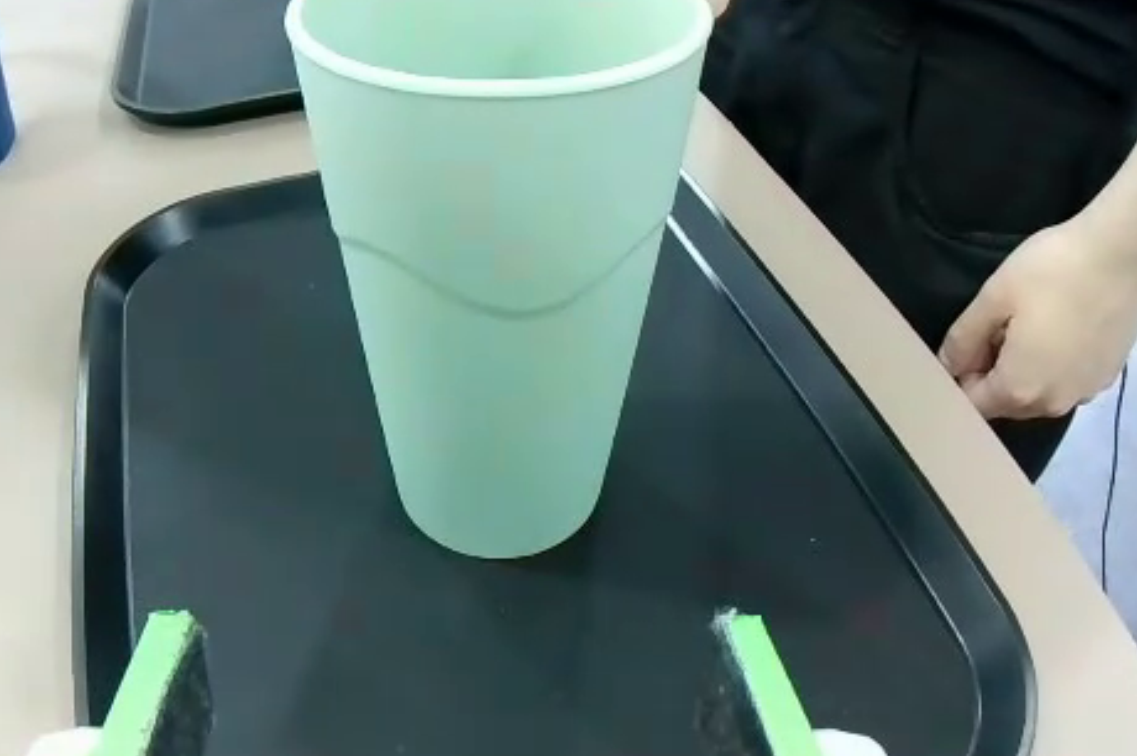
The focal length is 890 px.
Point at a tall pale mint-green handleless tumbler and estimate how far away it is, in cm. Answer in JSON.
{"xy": [480, 112], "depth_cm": 14.8}
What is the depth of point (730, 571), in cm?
26.1
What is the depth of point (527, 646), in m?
0.248
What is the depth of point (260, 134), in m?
0.460
